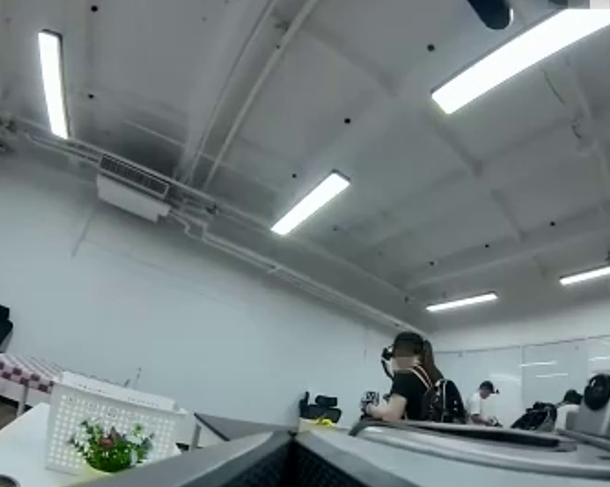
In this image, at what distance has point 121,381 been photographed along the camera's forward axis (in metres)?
2.83

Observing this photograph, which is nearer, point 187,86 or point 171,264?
point 187,86

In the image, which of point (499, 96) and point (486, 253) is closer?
point (499, 96)

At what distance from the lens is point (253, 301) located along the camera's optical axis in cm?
423.0

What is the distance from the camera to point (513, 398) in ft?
11.96

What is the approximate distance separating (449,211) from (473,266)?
1.43 m

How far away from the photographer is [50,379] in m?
1.26

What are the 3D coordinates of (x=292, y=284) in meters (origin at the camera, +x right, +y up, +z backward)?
(-0.221, -0.706, -4.721)

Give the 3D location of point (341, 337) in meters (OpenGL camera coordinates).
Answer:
(0.700, -1.747, -4.915)

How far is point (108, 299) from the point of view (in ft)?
10.26

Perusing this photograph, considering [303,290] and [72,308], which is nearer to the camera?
[72,308]

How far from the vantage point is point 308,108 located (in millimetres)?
2886

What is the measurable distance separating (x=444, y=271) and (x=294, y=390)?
3540 millimetres

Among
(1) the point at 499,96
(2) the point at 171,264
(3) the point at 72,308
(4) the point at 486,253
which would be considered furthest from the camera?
(4) the point at 486,253

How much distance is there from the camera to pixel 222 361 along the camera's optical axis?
11.899 ft

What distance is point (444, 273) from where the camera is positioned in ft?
16.29

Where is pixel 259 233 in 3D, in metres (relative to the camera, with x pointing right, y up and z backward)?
(-0.744, 0.174, -4.504)

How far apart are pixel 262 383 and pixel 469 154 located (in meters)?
4.19

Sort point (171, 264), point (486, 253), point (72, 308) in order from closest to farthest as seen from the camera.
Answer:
point (72, 308), point (171, 264), point (486, 253)

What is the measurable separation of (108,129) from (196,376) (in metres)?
3.52

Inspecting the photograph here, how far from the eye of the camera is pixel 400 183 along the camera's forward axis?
3.59 meters

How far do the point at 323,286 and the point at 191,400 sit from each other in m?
2.61

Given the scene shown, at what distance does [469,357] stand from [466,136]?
4133 millimetres
